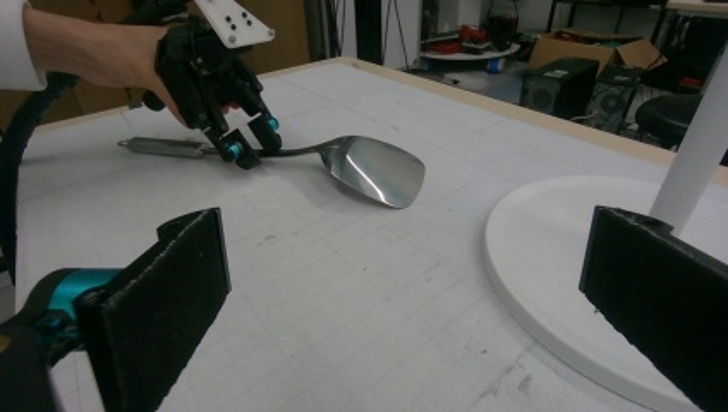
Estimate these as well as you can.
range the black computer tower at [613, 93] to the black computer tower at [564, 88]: 19.8 cm
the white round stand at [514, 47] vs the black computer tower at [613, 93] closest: the black computer tower
